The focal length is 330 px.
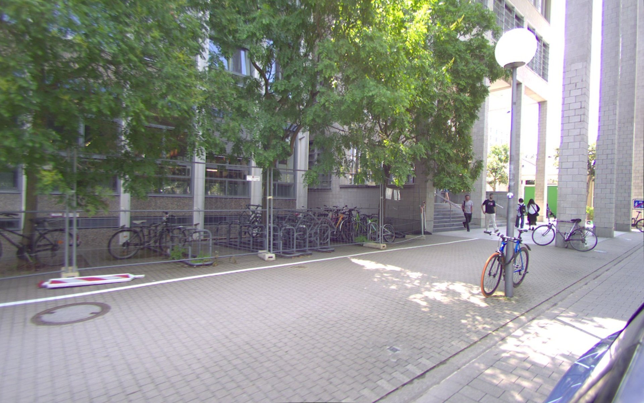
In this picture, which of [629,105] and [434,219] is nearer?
[434,219]

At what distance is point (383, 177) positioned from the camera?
29.6ft

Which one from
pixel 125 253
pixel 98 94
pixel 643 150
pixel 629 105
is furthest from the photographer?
pixel 643 150

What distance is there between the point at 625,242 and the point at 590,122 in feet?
15.6

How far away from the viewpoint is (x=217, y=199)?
48.1 ft

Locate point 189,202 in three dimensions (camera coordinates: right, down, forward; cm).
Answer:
(-536, 17, 1385)

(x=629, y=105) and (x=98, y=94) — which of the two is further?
(x=629, y=105)

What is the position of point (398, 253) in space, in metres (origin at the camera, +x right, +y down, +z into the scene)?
(2.04, 1.35, 8.43)

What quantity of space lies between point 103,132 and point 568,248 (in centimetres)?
1233

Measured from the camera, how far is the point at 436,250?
29.8 ft

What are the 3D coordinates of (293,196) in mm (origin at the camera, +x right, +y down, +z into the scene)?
(-1241, -49, 17439)

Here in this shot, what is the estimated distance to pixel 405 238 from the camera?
39.5ft

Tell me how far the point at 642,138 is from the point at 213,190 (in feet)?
86.1

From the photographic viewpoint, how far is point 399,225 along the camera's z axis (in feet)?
50.8

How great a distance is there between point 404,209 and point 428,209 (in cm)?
117

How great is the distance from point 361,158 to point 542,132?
964 inches

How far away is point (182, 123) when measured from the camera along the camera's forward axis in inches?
236

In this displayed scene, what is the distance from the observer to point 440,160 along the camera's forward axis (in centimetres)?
893

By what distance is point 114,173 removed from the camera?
5.57m

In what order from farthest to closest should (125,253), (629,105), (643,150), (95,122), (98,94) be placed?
1. (643,150)
2. (629,105)
3. (125,253)
4. (95,122)
5. (98,94)

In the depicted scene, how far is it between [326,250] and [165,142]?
4.96 metres

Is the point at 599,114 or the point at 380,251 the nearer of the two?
the point at 380,251

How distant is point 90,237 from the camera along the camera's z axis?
1166cm
